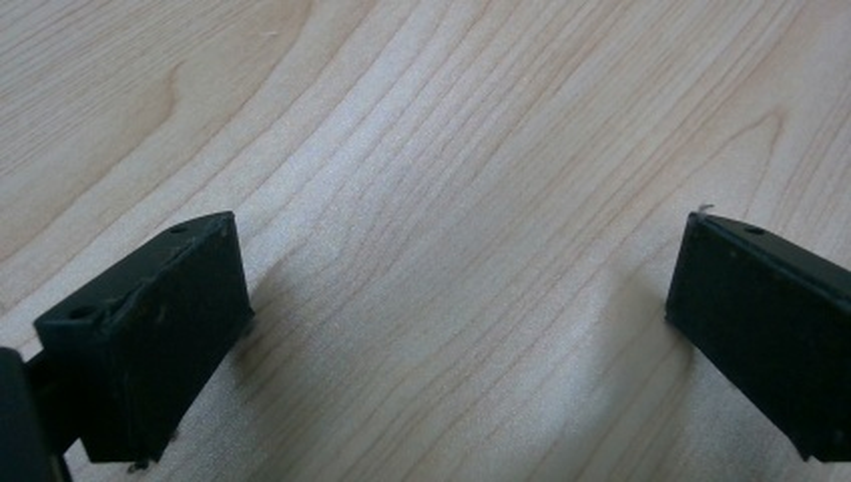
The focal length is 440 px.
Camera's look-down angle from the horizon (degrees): 69
